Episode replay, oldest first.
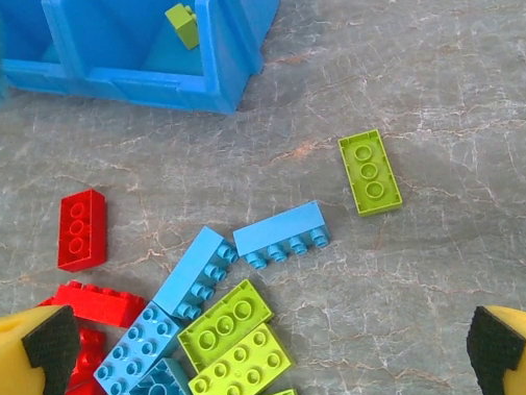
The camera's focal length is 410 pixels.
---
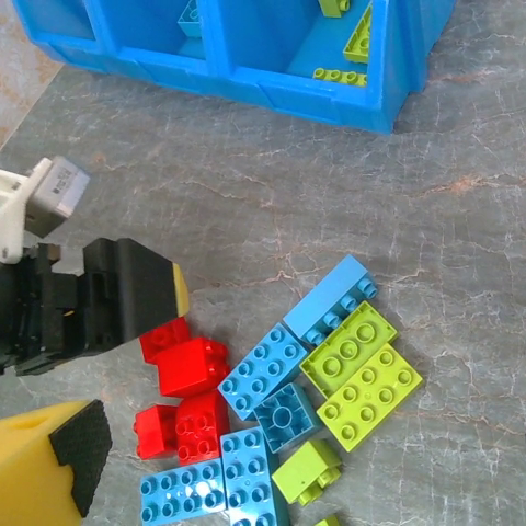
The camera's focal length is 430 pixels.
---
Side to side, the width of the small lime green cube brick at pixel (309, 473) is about 38 mm.
